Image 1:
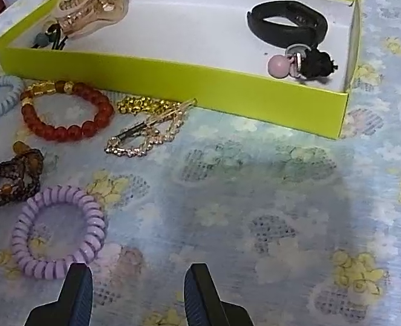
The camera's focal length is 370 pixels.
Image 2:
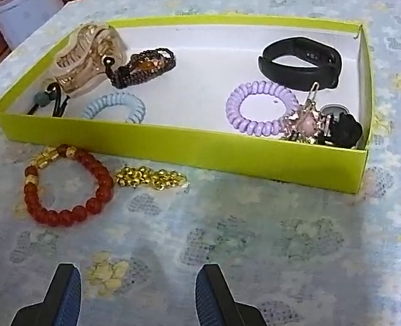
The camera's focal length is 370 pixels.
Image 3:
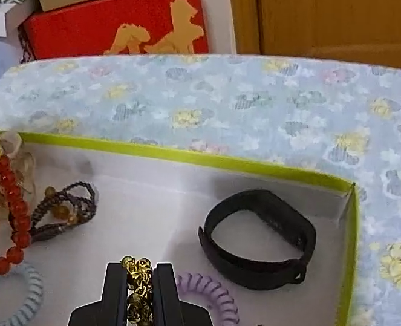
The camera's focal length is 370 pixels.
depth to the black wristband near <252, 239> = 8 inches
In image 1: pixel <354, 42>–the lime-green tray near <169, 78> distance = 6 inches
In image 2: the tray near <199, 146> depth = 8 inches
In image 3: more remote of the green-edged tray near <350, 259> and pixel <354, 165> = pixel <354, 165>
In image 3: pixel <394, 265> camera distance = 7 inches
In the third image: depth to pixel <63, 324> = 7 inches
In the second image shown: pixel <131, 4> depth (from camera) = 18 inches
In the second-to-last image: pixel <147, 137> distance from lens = 9 inches
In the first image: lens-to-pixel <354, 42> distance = 10 inches
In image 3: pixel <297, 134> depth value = 11 inches
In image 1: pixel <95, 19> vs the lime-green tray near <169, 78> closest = the lime-green tray near <169, 78>
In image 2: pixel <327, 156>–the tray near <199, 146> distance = 3 inches
